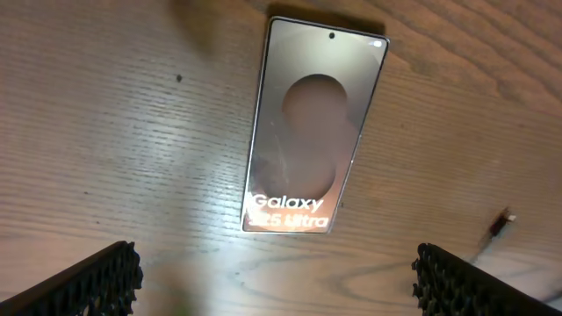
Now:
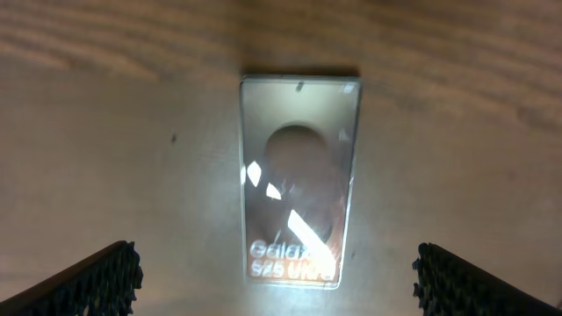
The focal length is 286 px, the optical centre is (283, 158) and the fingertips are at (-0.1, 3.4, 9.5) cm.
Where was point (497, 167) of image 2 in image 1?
[470, 130]
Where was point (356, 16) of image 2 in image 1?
out of view
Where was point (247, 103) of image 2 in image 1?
[274, 44]
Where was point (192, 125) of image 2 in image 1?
[205, 63]
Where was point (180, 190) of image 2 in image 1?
[179, 136]
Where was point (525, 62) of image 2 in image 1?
[514, 40]
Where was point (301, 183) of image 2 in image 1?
[314, 137]
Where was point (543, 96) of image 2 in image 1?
[518, 72]
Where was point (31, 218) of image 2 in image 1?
out of view
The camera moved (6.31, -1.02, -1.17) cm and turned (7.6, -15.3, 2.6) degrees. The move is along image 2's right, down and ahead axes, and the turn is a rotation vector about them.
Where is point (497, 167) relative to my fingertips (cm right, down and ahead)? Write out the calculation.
Match in image 1: (470, 130)
Lens distortion: small
Without the rotation = (470, 130) rotated by (-7.6, 15.3, -2.6) degrees = (603, 153)
Parallax in x = 603 - 497 = 106 px
Pixels from centre = 603 - 283 = 320 px
Depth = (focal length × move right - pixels from centre × move ahead) / parallax = (286 × 6.31 - 320 × (-1.17)) / 106 = (1804.66 - (-374.4)) / 106 = 2179.06 / 106 = 20.6 cm
Right of the camera ≈ 15.7 cm
Down from the camera ≈ 0.6 cm
From the fingertips = (right, down, depth) - fingertips = (15.7, 0.6, 20.6) - (-0.1, 3.4, 9.5) = (15.8, -2.8, 11.1) cm
Between the fingers? no
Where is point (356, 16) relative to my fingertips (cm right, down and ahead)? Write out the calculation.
Match in image 1: out of view, so can't triangulate
Depth ≈ 17.2 cm
Right of the camera ≈ 4.4 cm
Down from the camera ≈ -8.7 cm
From the fingertips = (right, down, depth) - fingertips = (4.4, -8.7, 17.2) - (-0.1, 3.4, 9.5) = (4.5, -12.1, 7.7) cm
Between the fingers? no
